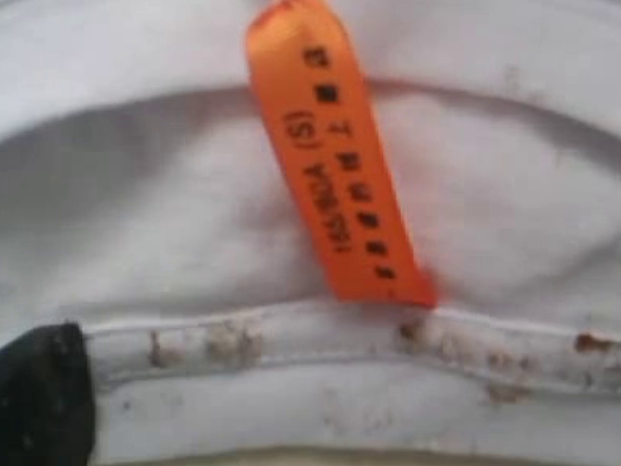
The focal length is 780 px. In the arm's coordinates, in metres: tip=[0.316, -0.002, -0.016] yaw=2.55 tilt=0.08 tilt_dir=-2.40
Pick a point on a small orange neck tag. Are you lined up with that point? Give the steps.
Small orange neck tag: pixel (309, 84)
Where the gripper would land: (395, 368)
Error right in the picture ~ -0.012 m
Error up in the picture ~ 0.046 m
Picture right, in the arm's axes = (cos(yaw), sin(yaw)) = (cos(2.55), sin(2.55)) = (-0.830, 0.558)
Picture up, in the arm's axes = (-sin(yaw), cos(yaw)) = (-0.558, -0.830)
Move = error right * picture right + error up * picture up = -0.012 * (-0.830, 0.558) + 0.046 * (-0.558, -0.830) = (-0.016, -0.045) m
Target = tip + move = (0.316, -0.002) + (-0.016, -0.045) = (0.300, -0.047) m
Length of the move = sqrt((-0.016)**2 + (-0.045)**2) = 0.048 m
Lined up (within 0.02 m)? 0.048 >= 0.02, so no
